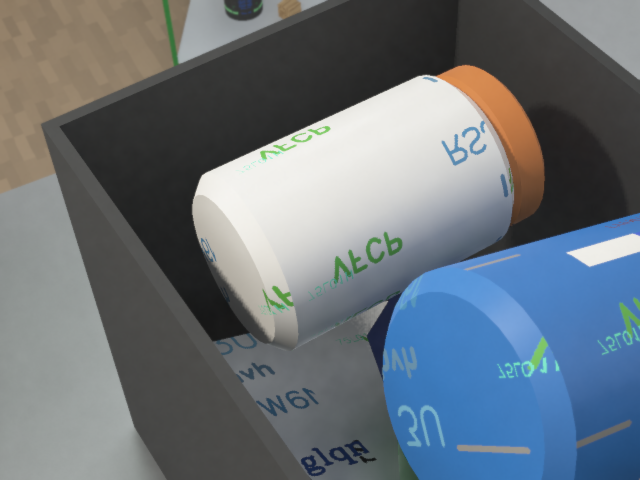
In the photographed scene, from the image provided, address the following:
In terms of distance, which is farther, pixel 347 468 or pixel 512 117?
pixel 347 468

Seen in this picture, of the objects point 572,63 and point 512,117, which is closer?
point 512,117

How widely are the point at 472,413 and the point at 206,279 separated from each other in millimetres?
233

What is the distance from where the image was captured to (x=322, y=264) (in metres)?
0.39

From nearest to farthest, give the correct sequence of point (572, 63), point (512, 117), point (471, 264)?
point (471, 264) < point (512, 117) < point (572, 63)

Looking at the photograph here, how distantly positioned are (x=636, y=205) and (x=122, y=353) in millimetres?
233

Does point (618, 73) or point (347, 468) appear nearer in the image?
point (618, 73)

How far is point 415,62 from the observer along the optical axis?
52.2cm

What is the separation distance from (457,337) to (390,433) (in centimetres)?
17.3

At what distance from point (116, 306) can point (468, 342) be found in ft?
0.62

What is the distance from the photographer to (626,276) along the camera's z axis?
0.34 metres

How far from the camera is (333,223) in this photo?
1.292ft

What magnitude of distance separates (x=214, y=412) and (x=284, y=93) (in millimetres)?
160

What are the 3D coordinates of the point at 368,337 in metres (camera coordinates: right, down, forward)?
(0.020, 0.041, 0.478)

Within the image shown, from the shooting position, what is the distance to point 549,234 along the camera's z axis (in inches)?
20.97

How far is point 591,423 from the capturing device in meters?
0.31

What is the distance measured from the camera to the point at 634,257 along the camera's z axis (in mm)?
345

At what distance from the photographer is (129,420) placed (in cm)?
60.1

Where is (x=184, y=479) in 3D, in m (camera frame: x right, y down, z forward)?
(-0.062, 0.109, 0.521)

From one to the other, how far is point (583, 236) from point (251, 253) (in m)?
0.11

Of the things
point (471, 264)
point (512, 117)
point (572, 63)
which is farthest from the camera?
point (572, 63)

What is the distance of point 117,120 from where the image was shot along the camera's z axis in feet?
1.46

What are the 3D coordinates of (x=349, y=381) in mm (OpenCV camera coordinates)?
(14, 65, 522)
